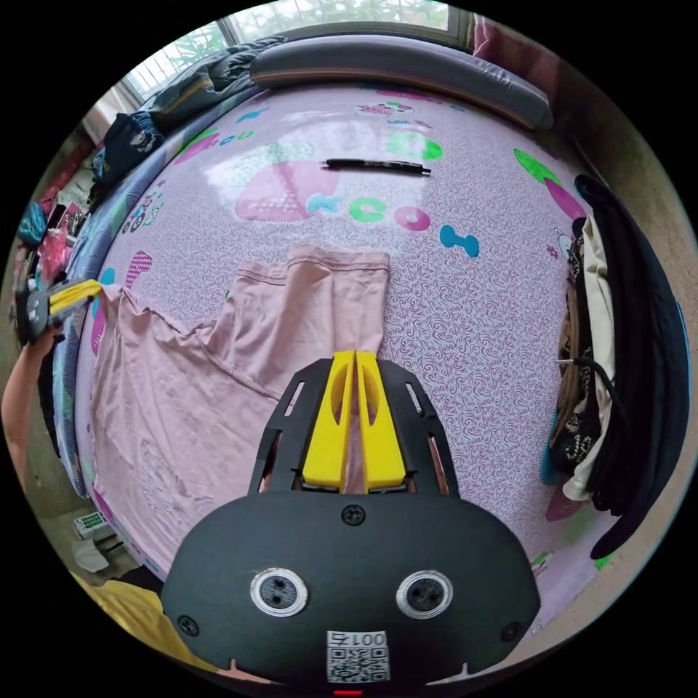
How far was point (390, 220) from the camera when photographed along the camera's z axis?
0.262 meters

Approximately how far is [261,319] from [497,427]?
35.1cm

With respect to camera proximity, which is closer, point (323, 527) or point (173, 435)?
point (323, 527)

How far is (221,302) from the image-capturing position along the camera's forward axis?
267 millimetres

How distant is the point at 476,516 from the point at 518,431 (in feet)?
0.915

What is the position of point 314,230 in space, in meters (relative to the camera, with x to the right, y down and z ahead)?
(-0.053, -0.185, 0.268)

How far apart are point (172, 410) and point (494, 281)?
0.536 metres

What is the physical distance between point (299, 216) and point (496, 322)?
13.10 inches

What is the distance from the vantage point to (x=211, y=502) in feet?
0.769

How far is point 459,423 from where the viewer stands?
22.8cm

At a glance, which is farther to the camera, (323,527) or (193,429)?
(193,429)

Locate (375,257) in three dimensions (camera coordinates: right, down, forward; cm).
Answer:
(3.5, -13.2, 25.6)

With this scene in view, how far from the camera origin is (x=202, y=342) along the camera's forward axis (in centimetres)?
24.6

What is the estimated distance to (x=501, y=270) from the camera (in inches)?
9.59

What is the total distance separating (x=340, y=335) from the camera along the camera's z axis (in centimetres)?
24.8

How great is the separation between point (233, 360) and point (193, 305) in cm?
13.1

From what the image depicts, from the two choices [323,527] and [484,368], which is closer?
[323,527]

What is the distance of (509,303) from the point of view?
0.780 feet

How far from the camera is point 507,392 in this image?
0.227 meters

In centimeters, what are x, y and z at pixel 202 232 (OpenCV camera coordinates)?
(-28.1, -23.3, 28.7)

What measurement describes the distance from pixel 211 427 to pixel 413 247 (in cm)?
38.8
